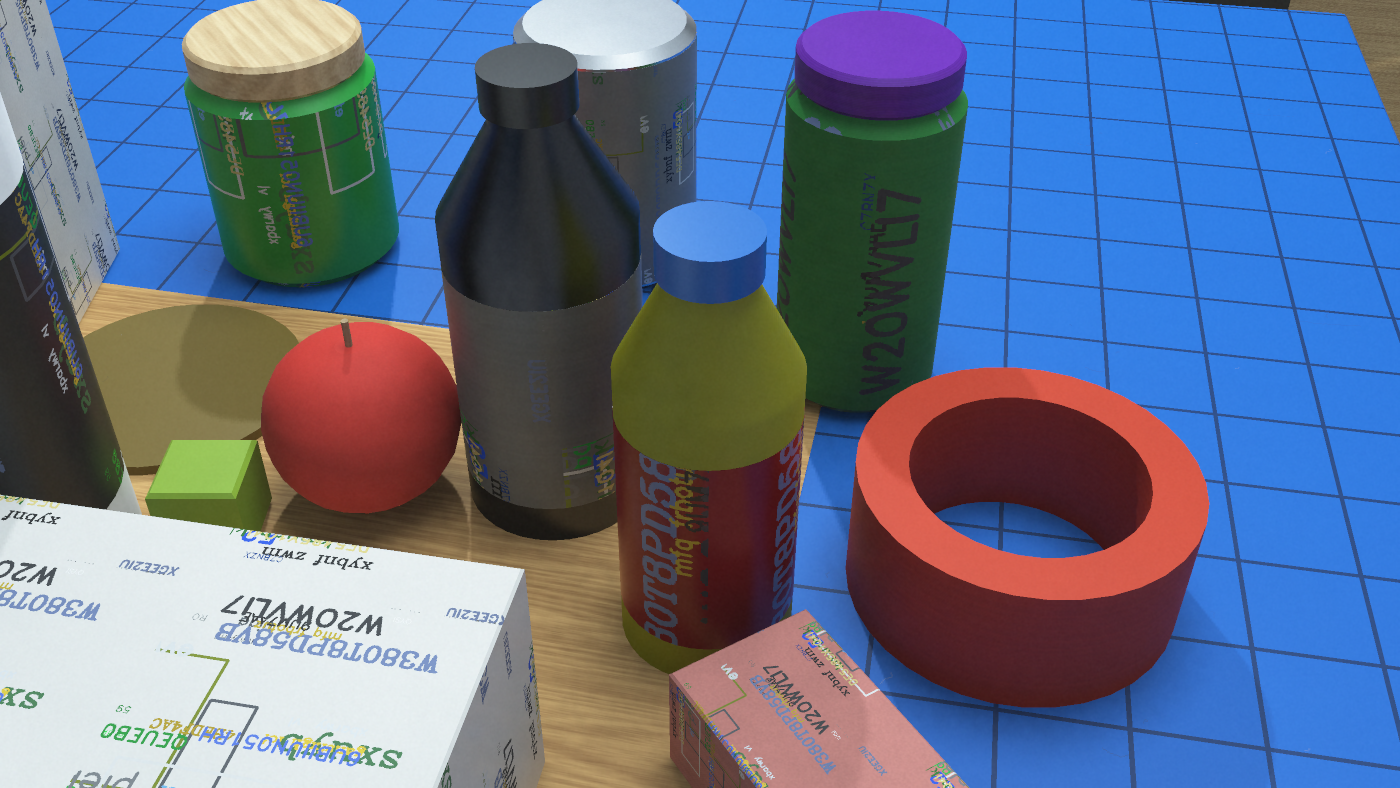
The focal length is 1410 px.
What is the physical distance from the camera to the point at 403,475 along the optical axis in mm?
471

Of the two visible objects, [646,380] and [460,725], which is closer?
[460,725]

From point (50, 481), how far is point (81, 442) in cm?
1.5

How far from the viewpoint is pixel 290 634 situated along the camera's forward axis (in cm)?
34.6

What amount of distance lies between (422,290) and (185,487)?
6.69 inches

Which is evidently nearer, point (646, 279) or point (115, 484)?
point (115, 484)

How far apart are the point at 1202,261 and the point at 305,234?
0.392 metres

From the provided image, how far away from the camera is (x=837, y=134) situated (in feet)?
1.532

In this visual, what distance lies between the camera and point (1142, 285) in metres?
0.613

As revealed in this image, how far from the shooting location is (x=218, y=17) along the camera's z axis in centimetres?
58.1

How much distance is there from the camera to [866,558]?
44.4cm

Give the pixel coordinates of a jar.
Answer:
(869,201)

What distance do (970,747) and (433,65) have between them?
515mm

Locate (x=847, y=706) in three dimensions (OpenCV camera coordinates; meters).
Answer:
(0.040, 0.085, 0.383)

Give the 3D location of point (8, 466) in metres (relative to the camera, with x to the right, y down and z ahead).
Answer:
(-0.199, 0.021, 0.404)

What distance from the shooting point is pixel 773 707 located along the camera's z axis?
1.257 feet

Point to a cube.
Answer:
[212, 484]

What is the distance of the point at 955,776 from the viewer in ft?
1.200
